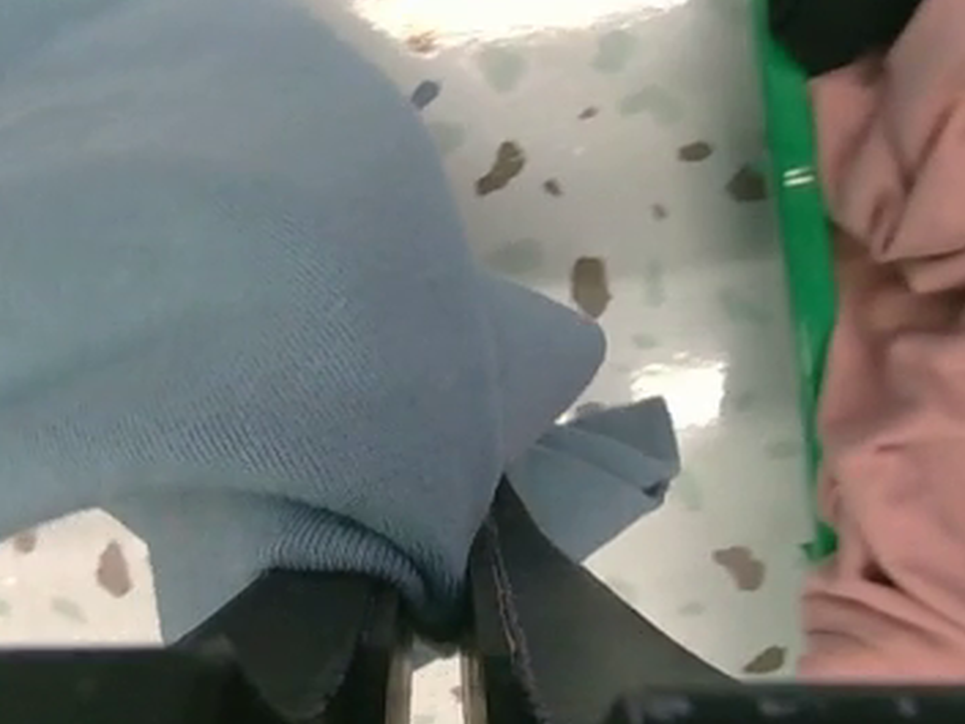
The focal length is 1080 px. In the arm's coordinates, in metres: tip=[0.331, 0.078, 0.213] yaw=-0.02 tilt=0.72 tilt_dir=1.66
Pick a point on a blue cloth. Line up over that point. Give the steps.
Blue cloth: pixel (1, 107)
Spot straight below the gripper: (501, 295)
Offset right in the image ≈ -0.138 m
Offset up in the image ≈ 0.058 m
Image right, in the arm's axes = (cos(yaw), sin(yaw)) = (cos(-0.02), sin(-0.02)) = (1.000, -0.020)
Image up, in the arm's axes = (-sin(yaw), cos(yaw)) = (0.020, 1.000)
Move = offset right · image right + offset up · image up = -0.138 · (1.000, -0.020) + 0.058 · (0.020, 1.000) = (-0.137, 0.061) m
Target = tip + move = (0.331, 0.078) + (-0.137, 0.061) = (0.194, 0.139) m
Distance to move = √((-0.137)² + 0.061²) = 0.150 m
Lined up before moving (within 0.02 m)? 0.150 ≥ 0.02, so no
